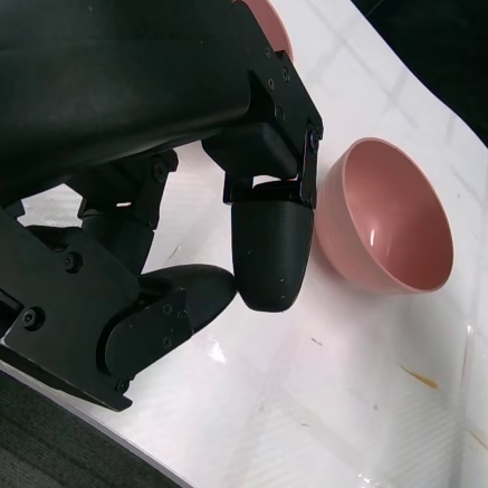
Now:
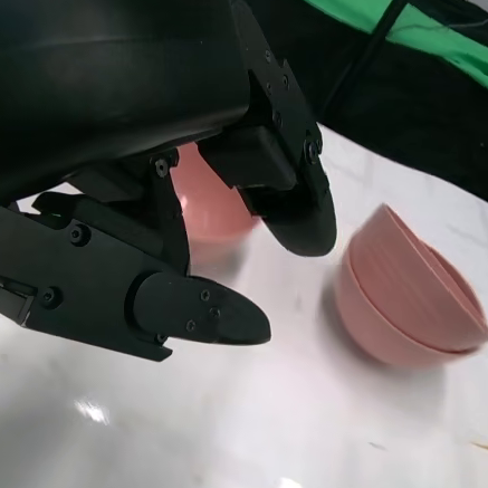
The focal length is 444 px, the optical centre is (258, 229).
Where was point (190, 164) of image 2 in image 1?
hidden
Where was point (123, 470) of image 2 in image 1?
hidden
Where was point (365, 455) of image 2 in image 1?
[304, 345]
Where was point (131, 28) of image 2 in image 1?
on the gripper
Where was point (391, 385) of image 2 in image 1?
[348, 295]
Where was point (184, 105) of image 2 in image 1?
on the gripper
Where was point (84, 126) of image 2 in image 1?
on the gripper
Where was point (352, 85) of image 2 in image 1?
out of view
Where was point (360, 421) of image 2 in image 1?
[309, 316]
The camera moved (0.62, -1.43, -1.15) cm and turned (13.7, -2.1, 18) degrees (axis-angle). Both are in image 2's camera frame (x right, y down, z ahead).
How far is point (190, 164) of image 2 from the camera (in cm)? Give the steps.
In image 1: hidden, so can't triangulate
Depth ≈ 33.0 cm
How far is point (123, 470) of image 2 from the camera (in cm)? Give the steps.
In image 1: hidden, so can't triangulate
Depth ≈ 21.5 cm
